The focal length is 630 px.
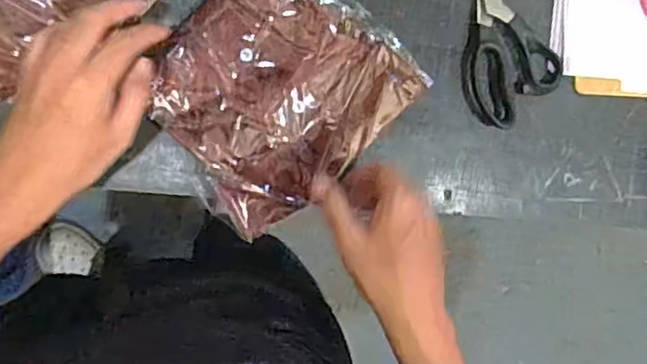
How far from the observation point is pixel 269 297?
548 mm

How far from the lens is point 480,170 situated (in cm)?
61.9

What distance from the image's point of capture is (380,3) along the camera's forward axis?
58.7 centimetres

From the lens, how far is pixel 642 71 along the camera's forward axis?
623mm

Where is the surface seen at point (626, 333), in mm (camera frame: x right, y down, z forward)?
(780, 387, 1628)

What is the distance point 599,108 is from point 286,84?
32.1 cm

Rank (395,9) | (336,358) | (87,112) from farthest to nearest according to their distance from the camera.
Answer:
(395,9), (336,358), (87,112)

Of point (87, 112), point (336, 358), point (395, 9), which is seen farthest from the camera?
point (395, 9)

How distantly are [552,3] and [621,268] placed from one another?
115.9 centimetres

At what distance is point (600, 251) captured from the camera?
1547 mm

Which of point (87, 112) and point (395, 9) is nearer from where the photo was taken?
point (87, 112)

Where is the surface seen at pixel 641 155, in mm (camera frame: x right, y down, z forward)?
(331, -29, 645)

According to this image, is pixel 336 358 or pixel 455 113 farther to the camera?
pixel 455 113

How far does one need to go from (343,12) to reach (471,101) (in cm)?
15.3

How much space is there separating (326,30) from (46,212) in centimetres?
27.4

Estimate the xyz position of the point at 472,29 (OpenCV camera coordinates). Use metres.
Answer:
(0.146, -0.150, 0.599)

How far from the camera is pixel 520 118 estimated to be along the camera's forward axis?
610mm

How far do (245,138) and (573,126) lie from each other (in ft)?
1.081

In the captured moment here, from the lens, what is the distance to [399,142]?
605mm

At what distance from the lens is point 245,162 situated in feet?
1.792

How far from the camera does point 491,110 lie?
606mm

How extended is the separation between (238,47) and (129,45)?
0.115m

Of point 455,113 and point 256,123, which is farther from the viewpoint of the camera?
point 455,113
